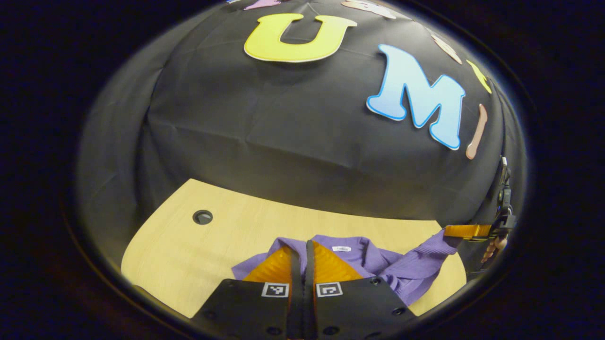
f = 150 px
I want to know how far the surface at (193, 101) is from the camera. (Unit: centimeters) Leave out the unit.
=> 39.7
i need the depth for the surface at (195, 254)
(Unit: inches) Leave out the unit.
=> 8.9
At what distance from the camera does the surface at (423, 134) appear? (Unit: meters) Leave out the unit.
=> 0.355
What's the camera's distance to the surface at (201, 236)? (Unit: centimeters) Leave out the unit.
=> 28.0
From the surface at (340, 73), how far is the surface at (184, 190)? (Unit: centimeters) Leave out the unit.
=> 64.9
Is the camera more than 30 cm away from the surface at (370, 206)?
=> yes
